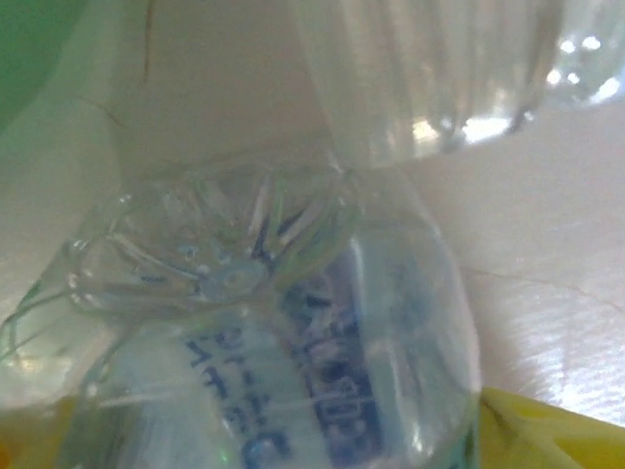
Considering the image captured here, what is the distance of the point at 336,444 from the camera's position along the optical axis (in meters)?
0.075

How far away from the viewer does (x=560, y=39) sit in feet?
0.267

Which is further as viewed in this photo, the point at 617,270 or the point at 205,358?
the point at 617,270

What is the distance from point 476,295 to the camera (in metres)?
0.107

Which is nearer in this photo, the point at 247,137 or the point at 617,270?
the point at 247,137

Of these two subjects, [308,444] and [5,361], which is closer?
[308,444]

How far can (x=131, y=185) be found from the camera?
0.282 ft

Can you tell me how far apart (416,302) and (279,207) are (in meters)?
0.033

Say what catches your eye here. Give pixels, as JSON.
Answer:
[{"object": "clear bottle", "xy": [269, 350]}]

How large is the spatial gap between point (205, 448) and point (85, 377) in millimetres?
26

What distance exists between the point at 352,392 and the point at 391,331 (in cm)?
1.4

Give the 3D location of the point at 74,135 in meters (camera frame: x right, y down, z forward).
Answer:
(-0.043, -0.018, 0.082)

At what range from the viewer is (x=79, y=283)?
0.088m

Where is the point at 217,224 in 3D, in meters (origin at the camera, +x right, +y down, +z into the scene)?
(-0.017, -0.002, 0.084)

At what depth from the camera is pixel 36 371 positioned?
0.088m

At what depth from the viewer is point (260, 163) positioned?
8.4 cm

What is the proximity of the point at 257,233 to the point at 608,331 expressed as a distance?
9.1 cm

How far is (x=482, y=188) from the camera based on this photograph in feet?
0.309
